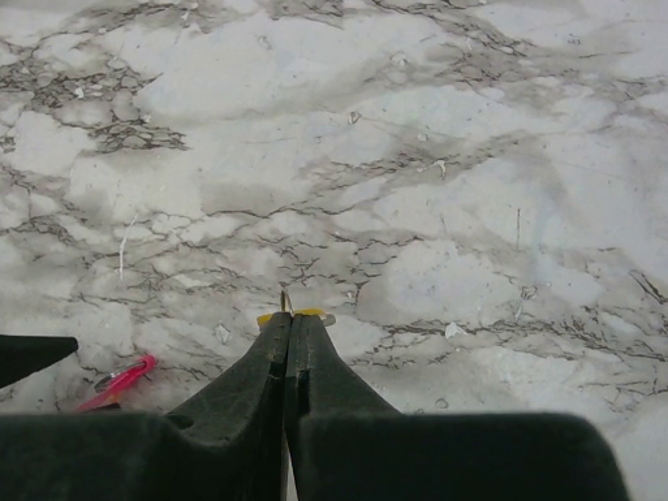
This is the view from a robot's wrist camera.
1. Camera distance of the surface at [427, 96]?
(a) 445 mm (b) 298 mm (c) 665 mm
(b)
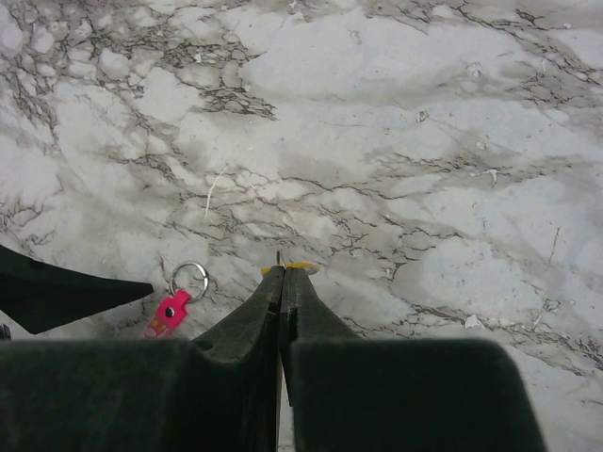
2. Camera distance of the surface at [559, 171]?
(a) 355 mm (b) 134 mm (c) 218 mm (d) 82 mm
(c)
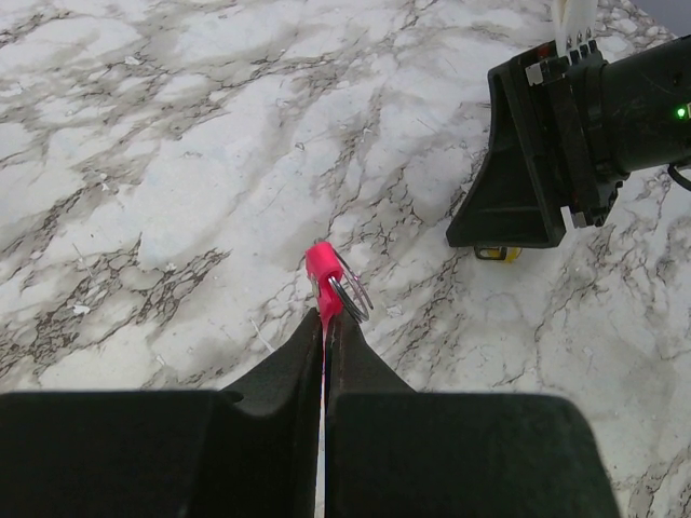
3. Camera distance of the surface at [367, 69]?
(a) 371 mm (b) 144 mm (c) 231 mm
(a)
